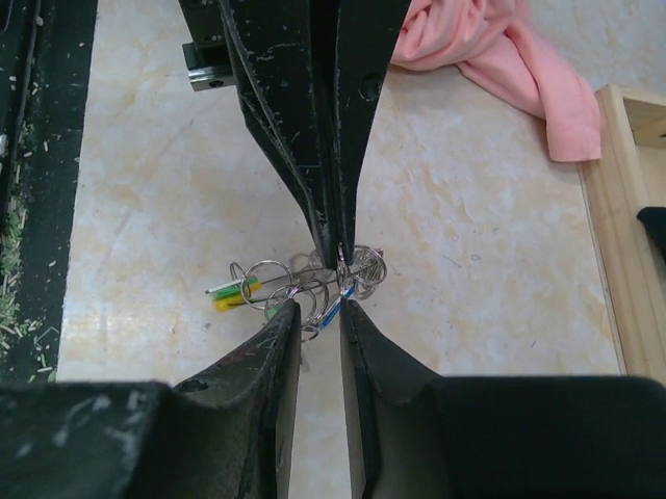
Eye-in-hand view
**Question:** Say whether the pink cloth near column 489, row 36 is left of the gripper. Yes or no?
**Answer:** No.

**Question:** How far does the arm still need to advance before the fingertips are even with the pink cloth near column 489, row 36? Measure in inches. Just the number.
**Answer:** 12.3

